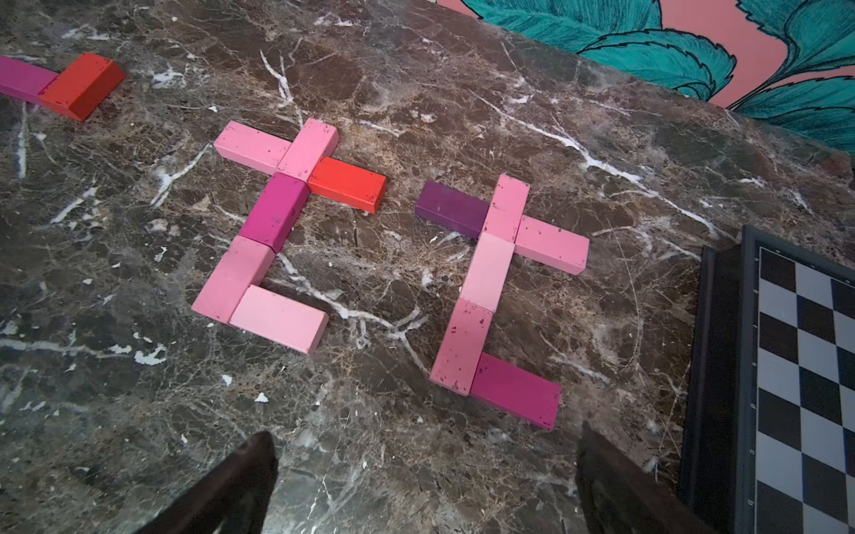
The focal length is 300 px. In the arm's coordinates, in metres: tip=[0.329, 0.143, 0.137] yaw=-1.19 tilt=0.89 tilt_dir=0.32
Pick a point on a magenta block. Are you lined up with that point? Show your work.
Magenta block: at (506, 386)
Spot straight below the gripper: (411, 431)
Error right in the image ≈ 0.066 m
Error up in the image ≈ 0.027 m
Image right, in the arm's axes = (cos(yaw), sin(yaw)) = (cos(-1.19), sin(-1.19)) = (0.372, -0.928)
Image up, in the arm's axes = (-sin(yaw), cos(yaw)) = (0.928, 0.372)
Move = error right * image right + error up * image up = 0.066 * (0.372, -0.928) + 0.027 * (0.928, 0.372) = (0.050, -0.051) m
New position = tip + move = (0.329, 0.143) + (0.050, -0.051) = (0.379, 0.092) m
Distance to move = sqrt(0.050^2 + (-0.051)^2) = 0.071 m
Lined up (within 0.02 m)? 0.071 >= 0.02, so no
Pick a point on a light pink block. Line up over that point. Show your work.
Light pink block: at (271, 316)
Spot straight below the gripper: (411, 431)
Error right in the image ≈ -0.102 m
Error up in the image ≈ 0.069 m
Image right, in the arm's axes = (cos(yaw), sin(yaw)) = (cos(-1.19), sin(-1.19)) = (0.372, -0.928)
Image up, in the arm's axes = (-sin(yaw), cos(yaw)) = (0.928, 0.372)
Move = error right * image right + error up * image up = -0.102 * (0.372, -0.928) + 0.069 * (0.928, 0.372) = (0.026, 0.120) m
New position = tip + move = (0.329, 0.143) + (0.026, 0.120) = (0.355, 0.263) m
Distance to move = sqrt(0.026^2 + 0.120^2) = 0.123 m
Lined up to begin with (within 0.02 m)? 0.123 >= 0.02, so no
